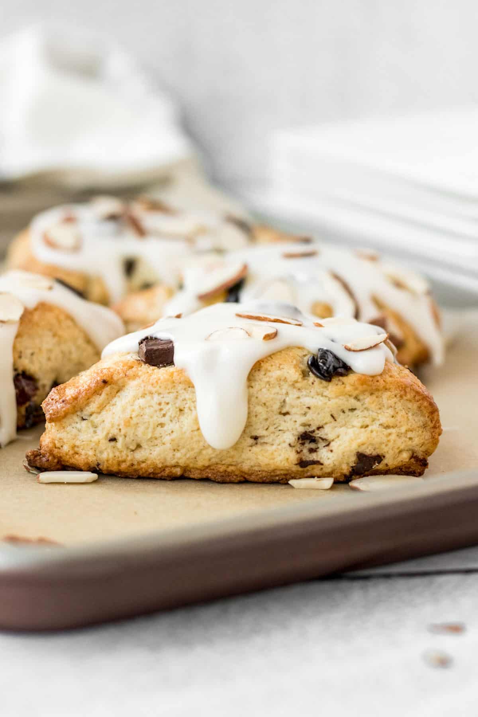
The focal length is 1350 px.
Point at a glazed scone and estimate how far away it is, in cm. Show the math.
Location: (242, 404)
Edge pixels: (44, 407), (431, 398)
Size in pixels = sqrt((431 - 44)**2 + (407 - 398)**2) = 387 px
Physical size ~ 9.1 cm
Depth = focal length * physical size / size in pixels = 1350 * 9.1 / 387 = 31.7 cm
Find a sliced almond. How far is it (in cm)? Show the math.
Location: (382, 482)
Edge pixels: (349, 484), (423, 479)
Size in pixels = sqrt((423 - 349)**2 + (484 - 479)**2) = 74 px
Physical size ~ 1.7 cm
Depth = focal length * physical size / size in pixels = 1350 * 1.7 / 74 = 31.0 cm
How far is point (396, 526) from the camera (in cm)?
28.4
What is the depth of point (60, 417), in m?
0.323
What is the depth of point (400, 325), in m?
0.402
